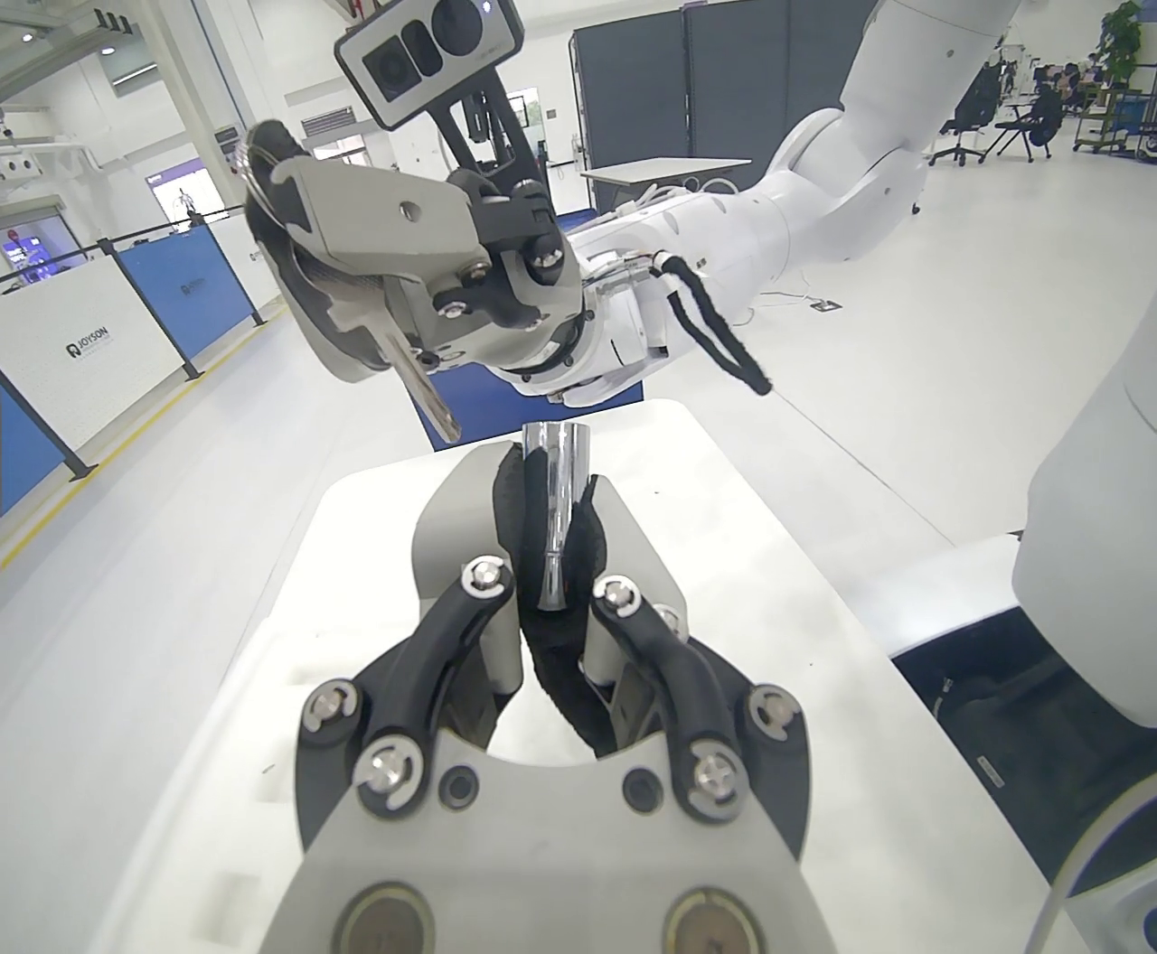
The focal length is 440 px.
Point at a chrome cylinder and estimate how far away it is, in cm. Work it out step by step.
Position in the image: (564, 442)
Edge pixels: (555, 422), (555, 610)
Span in the image = 610 - 422 = 188 px
Real span ~ 4.9 cm
Depth = focal length * real span / span in the image = 440 * 4.9 / 188 = 11.5 cm
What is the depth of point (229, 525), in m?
1.777
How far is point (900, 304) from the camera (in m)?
2.165
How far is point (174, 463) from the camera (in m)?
2.385
